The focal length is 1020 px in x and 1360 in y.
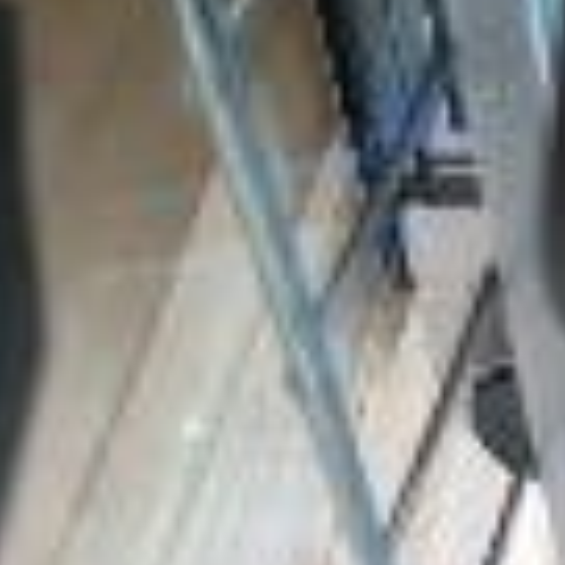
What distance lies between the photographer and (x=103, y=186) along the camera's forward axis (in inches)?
7.56

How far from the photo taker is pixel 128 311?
0.195m

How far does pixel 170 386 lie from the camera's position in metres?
0.206

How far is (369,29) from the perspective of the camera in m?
0.246

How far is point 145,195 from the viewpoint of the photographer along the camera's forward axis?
20.2 centimetres
